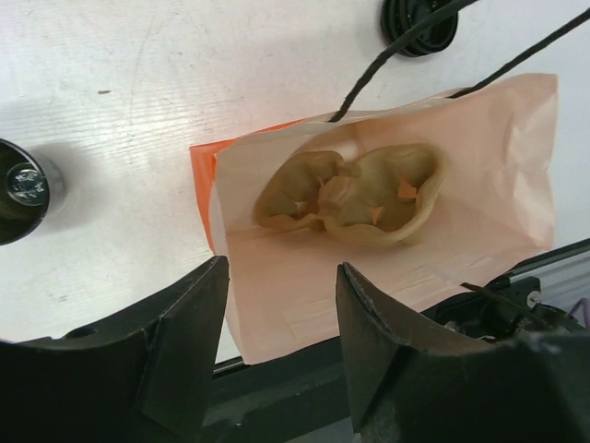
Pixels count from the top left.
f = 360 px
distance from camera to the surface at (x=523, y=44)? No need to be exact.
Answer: 51 cm
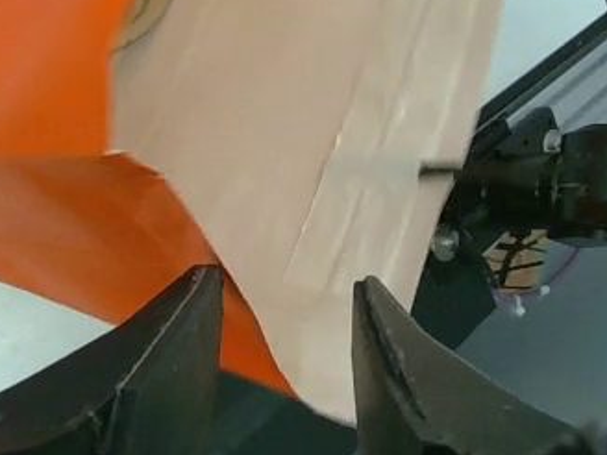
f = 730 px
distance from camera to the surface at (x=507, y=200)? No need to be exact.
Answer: 56 cm
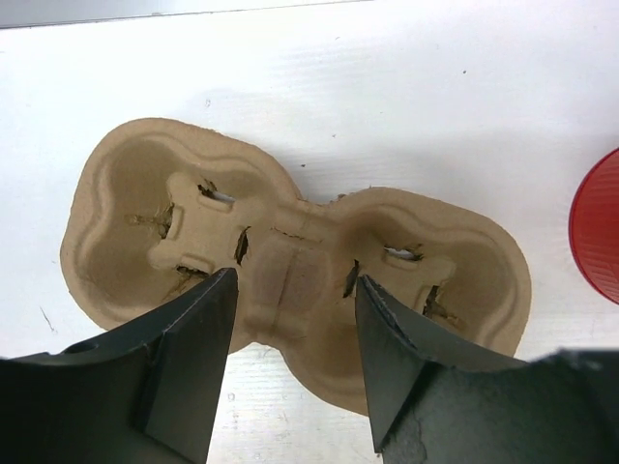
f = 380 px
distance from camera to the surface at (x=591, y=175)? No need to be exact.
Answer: 22 cm
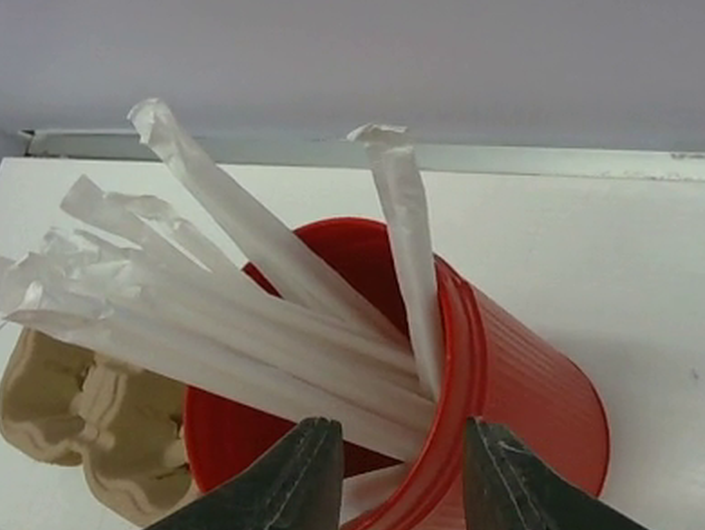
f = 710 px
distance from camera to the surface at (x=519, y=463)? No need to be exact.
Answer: 11 cm
